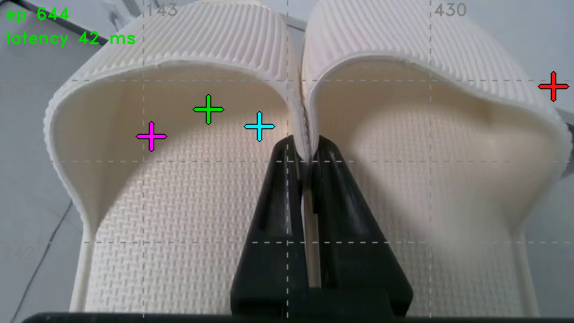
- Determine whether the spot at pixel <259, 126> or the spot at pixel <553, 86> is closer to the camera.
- The spot at pixel <259, 126> is closer to the camera.
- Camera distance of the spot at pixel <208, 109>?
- Depth: 23.3 cm.
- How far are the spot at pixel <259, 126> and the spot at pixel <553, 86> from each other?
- Close to 42.8 cm.
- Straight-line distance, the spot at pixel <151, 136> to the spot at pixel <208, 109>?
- My estimate is 4.7 cm.
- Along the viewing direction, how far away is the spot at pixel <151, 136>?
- Close to 21.4 cm.
